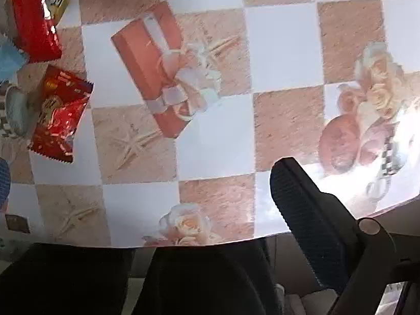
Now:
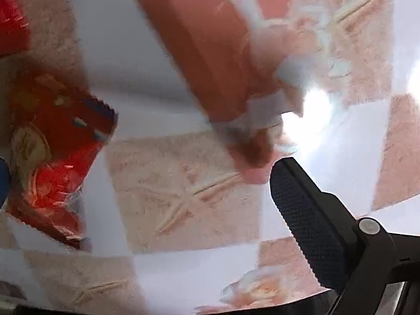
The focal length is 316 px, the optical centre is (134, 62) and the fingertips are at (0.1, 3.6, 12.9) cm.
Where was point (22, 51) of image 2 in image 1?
[57, 59]
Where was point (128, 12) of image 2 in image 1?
[108, 45]
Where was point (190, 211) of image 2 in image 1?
[135, 153]
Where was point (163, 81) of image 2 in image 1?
[122, 78]
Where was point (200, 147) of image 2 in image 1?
[139, 113]
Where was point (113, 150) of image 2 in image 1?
[95, 113]
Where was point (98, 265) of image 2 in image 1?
[81, 192]
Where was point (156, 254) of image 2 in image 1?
[116, 185]
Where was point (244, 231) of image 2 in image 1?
[167, 171]
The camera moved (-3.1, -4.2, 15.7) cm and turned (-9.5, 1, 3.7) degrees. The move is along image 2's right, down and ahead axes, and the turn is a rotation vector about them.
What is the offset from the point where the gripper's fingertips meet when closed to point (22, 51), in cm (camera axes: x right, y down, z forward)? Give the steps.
Same point in image 1: (57, 59)
Lens distortion: small
Without the rotation = (57, 59) rotated by (9.5, -1, -3.7) degrees = (48, 11)
Parallax in y = 11 − 51 = -40 px
Pixels from centre = 11 − 62 = -51 px
Depth = (focal length × move down − pixels from centre × move ahead) / parallax = (316 × (-4.2) − (-51) × 15.7) / (-40) = (-1327.2 − (-800.7)) / (-40) = -526.5 / (-40) = 13.2 cm
Right of the camera ≈ -4.9 cm
Down from the camera ≈ -0.5 cm
From the fingertips = (right, down, depth) − fingertips = (-4.9, -0.5, 13.2) − (0.1, 3.6, 12.9) = (-5.0, -4.1, 0.3) cm
Between the fingers? no
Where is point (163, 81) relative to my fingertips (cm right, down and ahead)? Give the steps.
Same point in image 1: (122, 78)
Lens distortion: small
Without the rotation = (122, 78) rotated by (9.5, -1, -3.7) degrees = (116, 26)
Parallax in y = 26 − 81 = -55 px
Pixels from centre = 26 − 62 = -36 px
Depth = (focal length × move down − pixels from centre × move ahead) / parallax = (316 × (-4.2) − (-36) × 15.7) / (-55) = (-1327.2 − (-565.2)) / (-55) = -762 / (-55) = 13.9 cm
Right of the camera = (x − centre x) × depth / focal length = (163 − 134) × 13.9 / 316 = 1.3 cm
Down from the camera = (y − centre y) × depth / focal length = (81 − 62) × 13.9 / 316 = 0.8 cm
From the fingertips = (right, down, depth) − fingertips = (1.3, 0.8, 13.9) − (0.1, 3.6, 12.9) = (1.2, -2.8, 1.0) cm
Between the fingers? no
